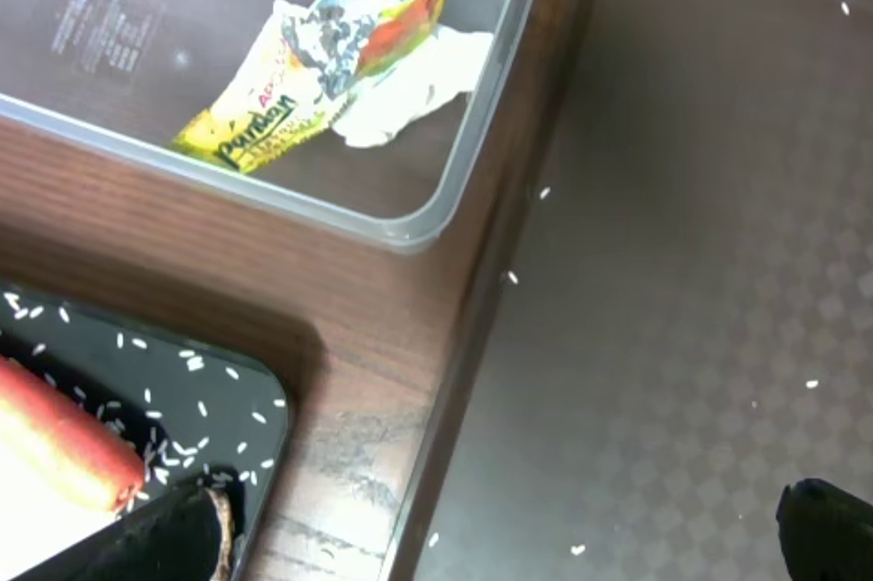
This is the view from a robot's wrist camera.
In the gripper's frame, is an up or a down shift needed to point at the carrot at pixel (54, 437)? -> It's down.
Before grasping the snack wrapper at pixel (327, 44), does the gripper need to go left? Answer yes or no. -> Yes
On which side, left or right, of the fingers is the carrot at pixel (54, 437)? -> It's left for the carrot at pixel (54, 437).
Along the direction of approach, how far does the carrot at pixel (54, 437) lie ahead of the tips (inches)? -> 4.9 inches ahead.
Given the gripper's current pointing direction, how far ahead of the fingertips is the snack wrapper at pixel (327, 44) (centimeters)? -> 20.9 centimeters more.
